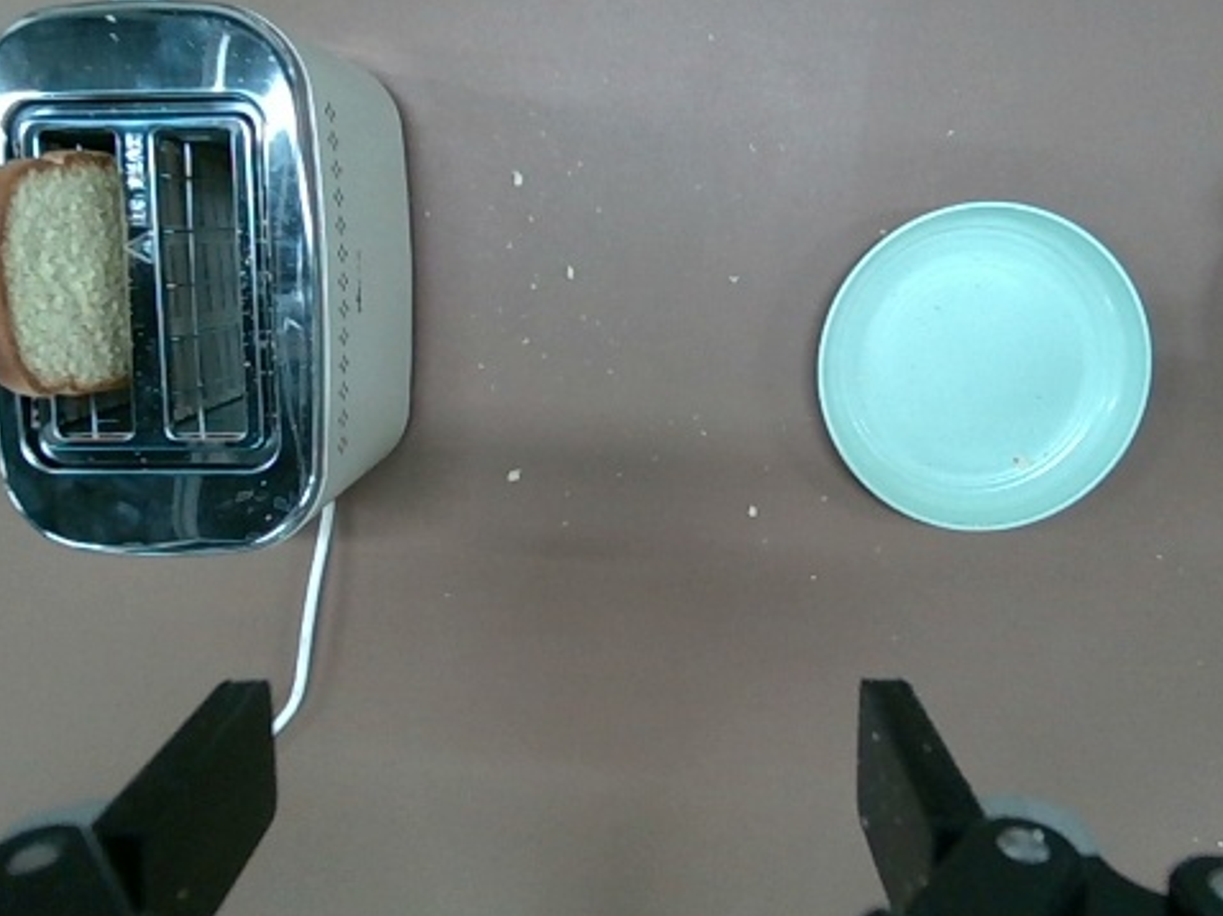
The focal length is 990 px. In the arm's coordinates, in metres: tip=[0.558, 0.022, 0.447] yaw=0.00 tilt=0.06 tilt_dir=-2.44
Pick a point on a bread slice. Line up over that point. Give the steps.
Bread slice: at (47, 277)
Spot straight below the gripper: (649, 334)
Offset right in the image ≈ -0.243 m
Offset up in the image ≈ 0.056 m
Image right, in the arm's axes = (cos(yaw), sin(yaw)) = (cos(0.00), sin(0.00)) = (1.000, 0.000)
Image up, in the arm's axes = (-sin(yaw), cos(yaw)) = (0.000, 1.000)
Move = offset right × image right + offset up × image up = -0.243 × (1.000, 0.000) + 0.056 × (0.000, 1.000) = (-0.243, 0.056) m
Target = tip + move = (0.558, 0.022) + (-0.243, 0.056) = (0.315, 0.078) m
Distance to move = √((-0.243)² + 0.056²) = 0.249 m
Already lined up (within 0.02 m)? 0.249 ≥ 0.02, so no
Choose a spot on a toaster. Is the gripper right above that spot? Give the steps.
Toaster: at (252, 142)
Spot straight below the gripper: (649, 334)
Offset right in the image ≈ -0.163 m
Offset up in the image ≈ 0.111 m
Image right, in the arm's axes = (cos(yaw), sin(yaw)) = (cos(0.00), sin(0.00)) = (1.000, 0.000)
Image up, in the arm's axes = (-sin(yaw), cos(yaw)) = (0.000, 1.000)
Move = offset right × image right + offset up × image up = -0.163 × (1.000, 0.000) + 0.111 × (0.000, 1.000) = (-0.163, 0.111) m
Target = tip + move = (0.558, 0.022) + (-0.163, 0.111) = (0.395, 0.133) m
Distance to move = √((-0.163)² + 0.111²) = 0.197 m
Lined up (within 0.02 m)? 0.197 ≥ 0.02, so no
